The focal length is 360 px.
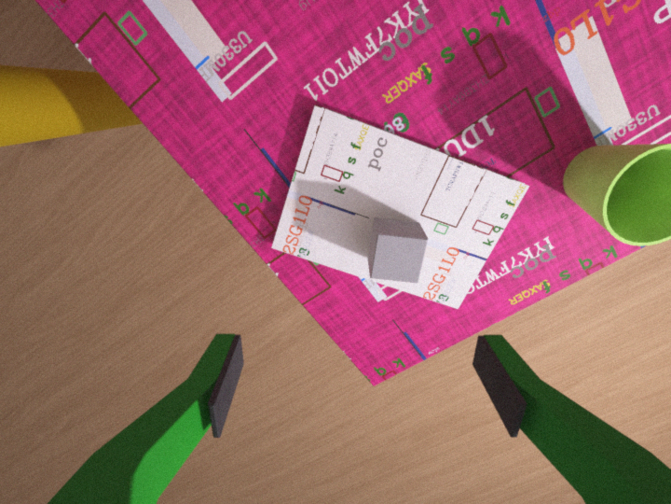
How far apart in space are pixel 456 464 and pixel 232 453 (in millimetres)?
909

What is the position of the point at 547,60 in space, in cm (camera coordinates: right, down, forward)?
(20.2, -18.2, 34.5)

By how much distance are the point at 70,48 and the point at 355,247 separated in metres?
0.97

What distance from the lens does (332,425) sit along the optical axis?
1.39m

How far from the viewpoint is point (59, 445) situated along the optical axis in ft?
4.87

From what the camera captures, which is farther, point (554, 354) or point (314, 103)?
point (554, 354)

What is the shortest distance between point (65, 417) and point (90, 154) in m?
1.08

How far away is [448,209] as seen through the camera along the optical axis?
395mm

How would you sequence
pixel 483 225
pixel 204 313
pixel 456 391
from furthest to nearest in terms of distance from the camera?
pixel 456 391 → pixel 204 313 → pixel 483 225

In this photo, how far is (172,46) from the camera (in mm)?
349

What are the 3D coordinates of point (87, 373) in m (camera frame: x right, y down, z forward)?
(-0.908, 0.445, 1.322)

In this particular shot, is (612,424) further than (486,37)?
Yes

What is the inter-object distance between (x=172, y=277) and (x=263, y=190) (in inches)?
34.47

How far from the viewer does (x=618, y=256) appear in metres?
0.42

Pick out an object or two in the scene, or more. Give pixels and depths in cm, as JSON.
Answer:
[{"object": "block", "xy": [396, 250], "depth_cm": 36.1}, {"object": "book", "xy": [397, 187], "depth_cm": 38.6}, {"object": "cup", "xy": [631, 194], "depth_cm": 37.0}]

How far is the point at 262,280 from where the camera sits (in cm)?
114.4

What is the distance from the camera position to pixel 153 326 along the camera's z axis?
122.7 cm

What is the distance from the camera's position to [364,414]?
136.6cm
